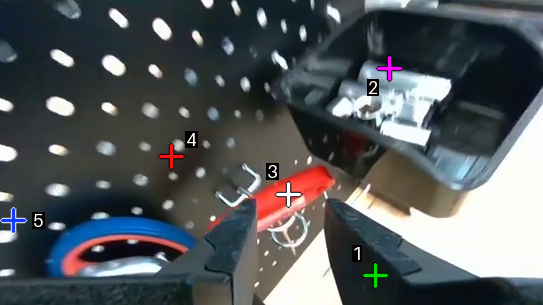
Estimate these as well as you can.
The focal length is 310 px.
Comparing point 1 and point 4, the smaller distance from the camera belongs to point 1.
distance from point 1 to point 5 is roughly 13cm
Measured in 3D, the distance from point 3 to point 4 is 6cm.
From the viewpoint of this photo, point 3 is 16cm away.
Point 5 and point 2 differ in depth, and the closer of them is point 5.
